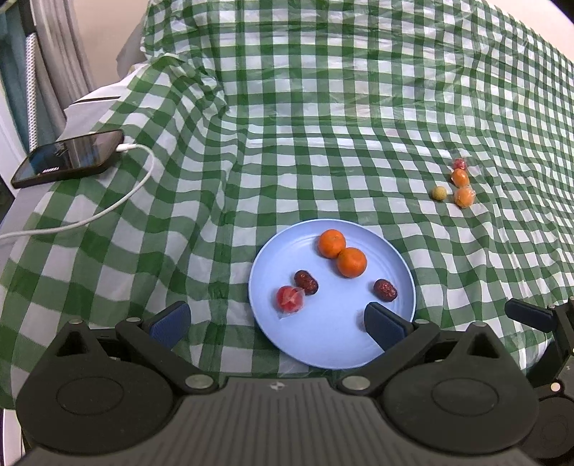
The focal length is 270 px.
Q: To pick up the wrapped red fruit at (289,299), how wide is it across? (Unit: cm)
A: ~3.1 cm
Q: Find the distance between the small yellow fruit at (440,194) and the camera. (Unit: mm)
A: ~413 mm
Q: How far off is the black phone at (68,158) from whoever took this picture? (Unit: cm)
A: ~22.4 cm
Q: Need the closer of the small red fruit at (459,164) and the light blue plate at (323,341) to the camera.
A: the light blue plate
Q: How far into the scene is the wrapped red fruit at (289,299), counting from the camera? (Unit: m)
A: ~0.283 m
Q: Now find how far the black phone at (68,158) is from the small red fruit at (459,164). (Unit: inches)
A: ~26.4 in
